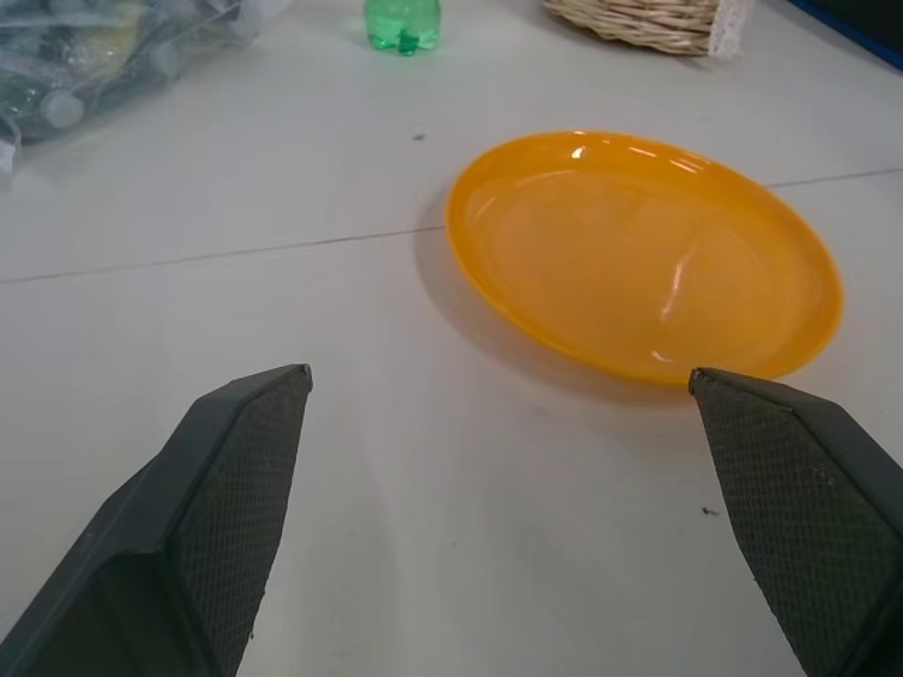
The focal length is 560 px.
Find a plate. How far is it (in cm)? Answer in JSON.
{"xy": [641, 254], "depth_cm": 29.2}
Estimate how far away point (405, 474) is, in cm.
20.4
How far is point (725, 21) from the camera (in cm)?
47.1
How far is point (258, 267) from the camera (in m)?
0.270
